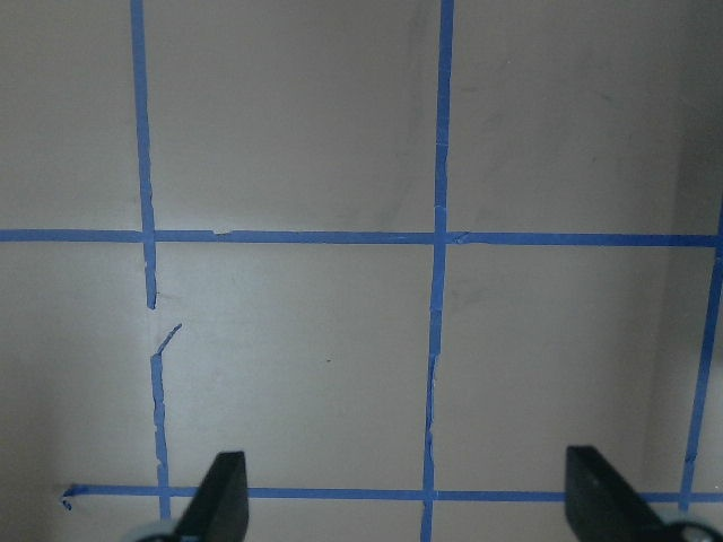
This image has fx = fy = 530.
Based on this photo, what's the distance between the surface at (646,473) and the surface at (67,40)? I need it in mm. Tell me briefly.

Close to 627 mm.

How far does the surface at (220,346) lie from the point of view of this shot? I need it in mm. Tell me briefly.

Around 465 mm.

Checking: how far is the surface at (203,365) from my camera right now? I need it in mm. Tell me briefly.

It's about 469 mm away.

How far does the camera sit from the surface at (201,225)? I need it in mm. Tell me briefly.

Its depth is about 445 mm.

Is the surface at (646,473) in front of the surface at (340,50), as seen from the camera? True or false?

false

how far away is the surface at (220,346) from the surface at (201,225)
I need it in mm. Tell me briefly.

Roughly 108 mm.

